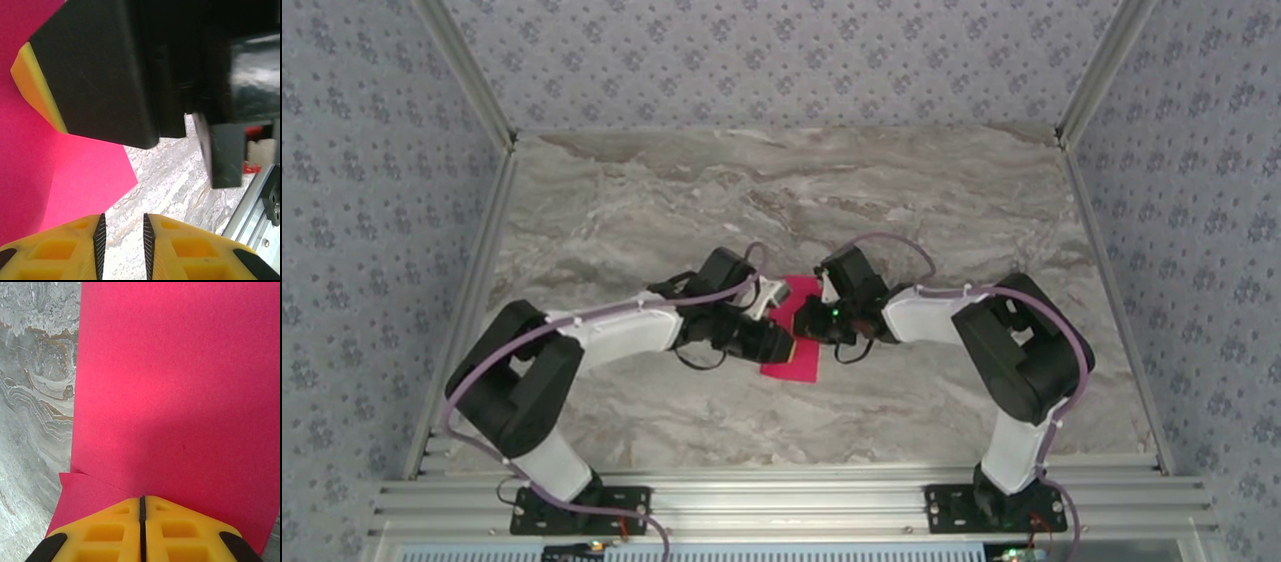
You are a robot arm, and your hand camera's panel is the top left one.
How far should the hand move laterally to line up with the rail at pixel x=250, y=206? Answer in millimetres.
Laterally, the rail at pixel x=250, y=206 lies away from the gripper tips by 161 mm right.
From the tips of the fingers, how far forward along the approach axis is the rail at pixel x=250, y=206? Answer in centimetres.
Counting only the direction the gripper points, the rail at pixel x=250, y=206 is ahead of the jaw tips by 15.7 cm.
